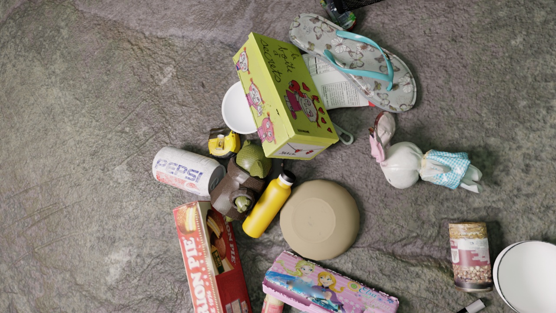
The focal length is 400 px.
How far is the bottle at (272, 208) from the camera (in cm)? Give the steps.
Edges: (291, 172), (248, 235)
Actual span ≈ 14.4 cm
Apparent span = √((291 - 248)² + (235 - 172)²) = 76 px
Distance = focal length · actual span / apparent span = 400 · 14.4 / 76 = 75.8 cm
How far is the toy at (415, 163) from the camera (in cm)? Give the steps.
Edges: (369, 128), (482, 190)
Actual span ≈ 21.8 cm
Apparent span = √((482 - 369)² + (190 - 128)²) = 129 px
Distance = focal length · actual span / apparent span = 400 · 21.8 / 129 = 67.6 cm
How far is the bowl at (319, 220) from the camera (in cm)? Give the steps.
Edges: (320, 179), (320, 260)
Actual span ≈ 14.9 cm
Apparent span = 260 - 179 = 81 px
Distance = focal length · actual span / apparent span = 400 · 14.9 / 81 = 73.6 cm
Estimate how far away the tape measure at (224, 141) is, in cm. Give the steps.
Edges: (208, 143), (240, 143)
Actual span ≈ 6.7 cm
Apparent span = 240 - 208 = 32 px
Distance = focal length · actual span / apparent span = 400 · 6.7 / 32 = 83.8 cm
